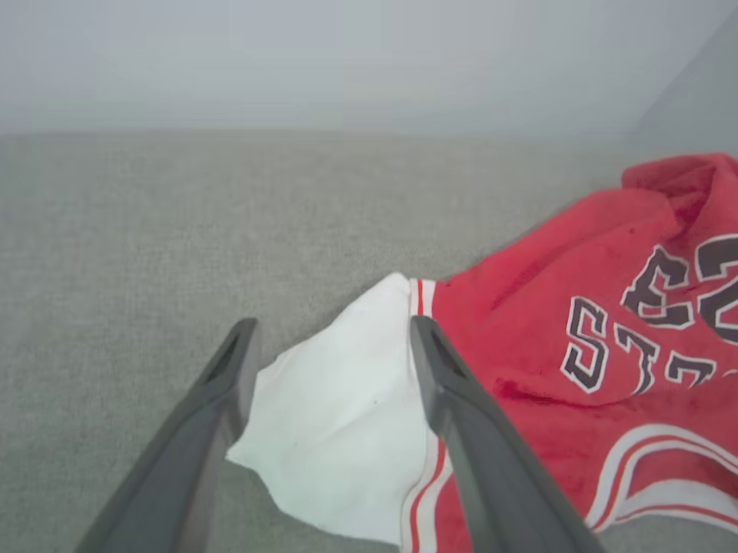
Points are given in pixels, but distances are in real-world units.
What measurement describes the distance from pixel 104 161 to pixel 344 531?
30.5 cm

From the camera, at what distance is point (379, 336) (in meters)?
0.213

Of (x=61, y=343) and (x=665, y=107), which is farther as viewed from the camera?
(x=665, y=107)

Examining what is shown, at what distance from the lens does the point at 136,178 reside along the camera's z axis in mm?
273

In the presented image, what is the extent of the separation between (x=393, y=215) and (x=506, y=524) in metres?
0.258

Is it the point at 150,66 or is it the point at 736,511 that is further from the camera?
the point at 150,66

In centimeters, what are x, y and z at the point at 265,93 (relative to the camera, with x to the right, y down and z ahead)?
(-12.4, -21.9, 44.7)

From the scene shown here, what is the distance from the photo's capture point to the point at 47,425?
170 millimetres

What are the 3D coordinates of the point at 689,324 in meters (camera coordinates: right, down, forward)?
(0.206, 0.031, 0.248)

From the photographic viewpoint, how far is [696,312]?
25.3cm

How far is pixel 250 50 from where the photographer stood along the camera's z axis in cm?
40.3

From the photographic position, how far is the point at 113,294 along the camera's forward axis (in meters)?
0.214

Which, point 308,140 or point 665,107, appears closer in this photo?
point 308,140

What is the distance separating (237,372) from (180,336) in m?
0.149

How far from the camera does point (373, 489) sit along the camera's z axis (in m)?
0.172

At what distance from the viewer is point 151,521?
0.172ft

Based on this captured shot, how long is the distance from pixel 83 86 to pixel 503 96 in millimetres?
528

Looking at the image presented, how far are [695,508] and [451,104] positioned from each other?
0.504 meters

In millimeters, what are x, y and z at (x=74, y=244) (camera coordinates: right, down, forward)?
(-191, -21, 229)

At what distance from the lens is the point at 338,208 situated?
0.957 ft

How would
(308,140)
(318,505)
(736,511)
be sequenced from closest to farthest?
(318,505), (736,511), (308,140)

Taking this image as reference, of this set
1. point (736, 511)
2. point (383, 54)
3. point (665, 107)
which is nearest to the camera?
point (736, 511)

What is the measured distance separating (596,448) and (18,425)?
29.7 cm
